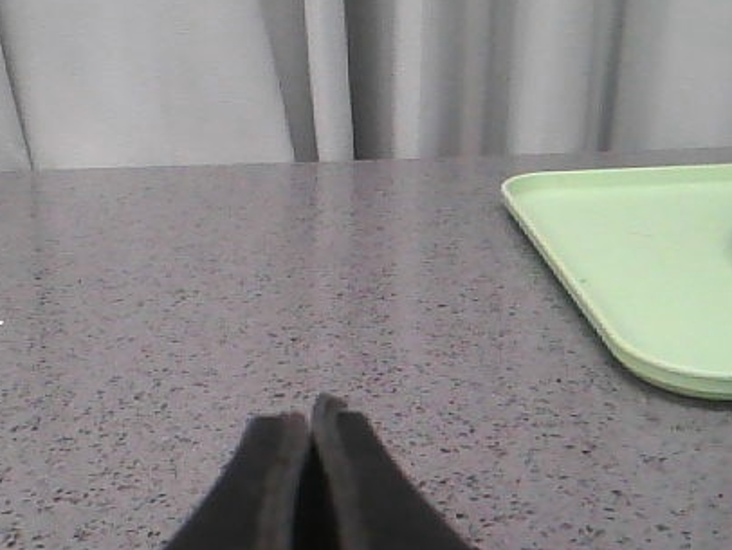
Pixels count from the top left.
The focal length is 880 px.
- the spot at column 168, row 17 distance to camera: 0.603 m
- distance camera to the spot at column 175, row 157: 0.643 m
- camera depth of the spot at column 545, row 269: 0.440 m
